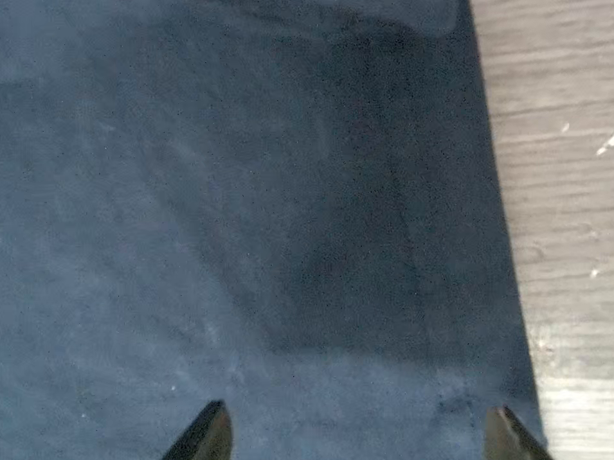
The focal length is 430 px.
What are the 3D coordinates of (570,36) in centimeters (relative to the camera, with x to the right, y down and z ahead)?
(5.6, -3.8, 8.1)

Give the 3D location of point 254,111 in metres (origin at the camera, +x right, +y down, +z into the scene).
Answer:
(-0.011, -0.025, 0.097)

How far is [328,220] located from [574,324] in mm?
64

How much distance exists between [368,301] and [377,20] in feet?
0.209

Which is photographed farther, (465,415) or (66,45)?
(465,415)

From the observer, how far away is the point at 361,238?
106 millimetres

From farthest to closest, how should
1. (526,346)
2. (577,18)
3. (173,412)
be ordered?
1. (173,412)
2. (526,346)
3. (577,18)

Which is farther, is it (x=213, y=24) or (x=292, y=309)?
(x=292, y=309)

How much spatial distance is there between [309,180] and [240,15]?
0.036 meters

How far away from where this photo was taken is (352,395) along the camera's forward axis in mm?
122

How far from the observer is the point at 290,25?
0.089 metres

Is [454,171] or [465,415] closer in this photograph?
[454,171]

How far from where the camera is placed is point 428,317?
110 millimetres

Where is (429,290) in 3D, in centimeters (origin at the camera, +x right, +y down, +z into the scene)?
(3.1, 1.4, 10.7)

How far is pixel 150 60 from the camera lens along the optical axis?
0.094 metres

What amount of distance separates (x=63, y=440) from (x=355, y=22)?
13.1cm

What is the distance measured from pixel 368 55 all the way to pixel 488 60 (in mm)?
26

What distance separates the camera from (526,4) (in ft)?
0.267

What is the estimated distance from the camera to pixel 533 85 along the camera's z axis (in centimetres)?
8.6

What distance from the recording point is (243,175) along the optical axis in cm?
10.2

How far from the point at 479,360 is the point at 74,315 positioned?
0.103 m

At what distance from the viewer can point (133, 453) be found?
13.5cm

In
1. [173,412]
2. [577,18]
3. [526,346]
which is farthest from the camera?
[173,412]
